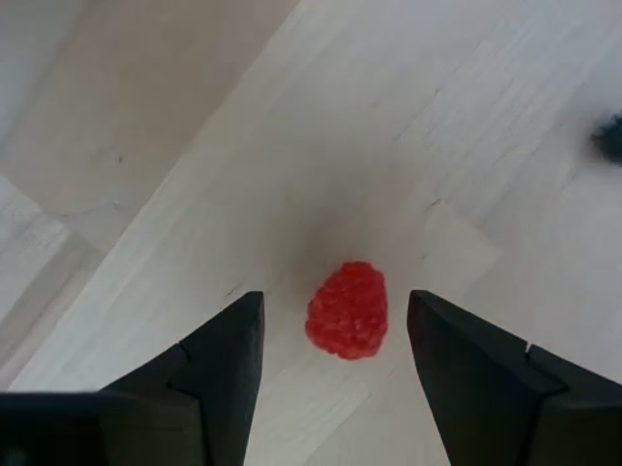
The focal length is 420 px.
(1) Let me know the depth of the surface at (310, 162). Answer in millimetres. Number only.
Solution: 128
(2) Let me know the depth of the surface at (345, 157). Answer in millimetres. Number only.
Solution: 128
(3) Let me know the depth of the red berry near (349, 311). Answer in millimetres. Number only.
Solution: 117
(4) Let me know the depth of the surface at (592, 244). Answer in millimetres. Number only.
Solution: 133
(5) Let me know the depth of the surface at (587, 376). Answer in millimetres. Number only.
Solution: 63
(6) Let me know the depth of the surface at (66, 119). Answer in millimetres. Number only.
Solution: 124
